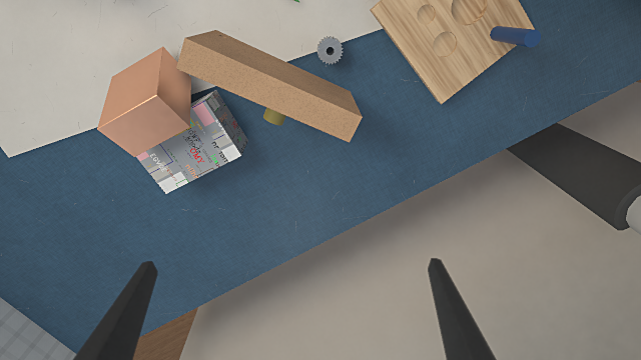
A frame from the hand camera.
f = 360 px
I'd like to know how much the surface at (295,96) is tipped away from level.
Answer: 0 degrees
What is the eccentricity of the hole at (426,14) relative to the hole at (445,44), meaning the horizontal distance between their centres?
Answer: 1.4 inches
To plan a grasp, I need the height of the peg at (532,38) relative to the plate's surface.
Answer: 2.6 inches
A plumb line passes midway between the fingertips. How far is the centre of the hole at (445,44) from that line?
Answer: 6.0 inches
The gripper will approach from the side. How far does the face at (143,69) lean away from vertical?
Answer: 25 degrees
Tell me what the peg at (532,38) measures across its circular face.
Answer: 0.6 inches
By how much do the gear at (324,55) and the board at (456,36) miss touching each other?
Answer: 1.7 inches
